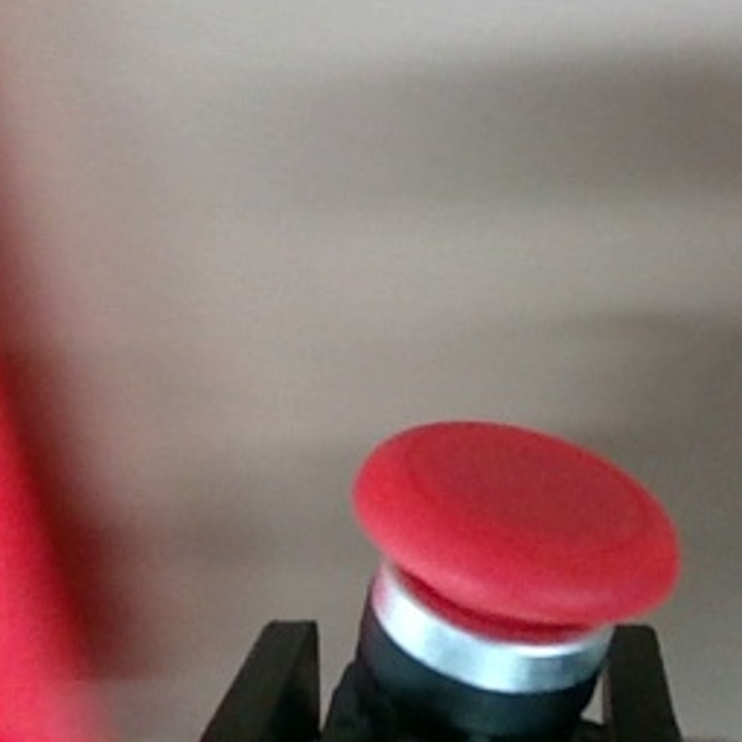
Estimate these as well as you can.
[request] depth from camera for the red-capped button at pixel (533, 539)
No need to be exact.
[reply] I'd estimate 13cm.
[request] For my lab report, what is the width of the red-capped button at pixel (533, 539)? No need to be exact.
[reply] It measures about 4cm.
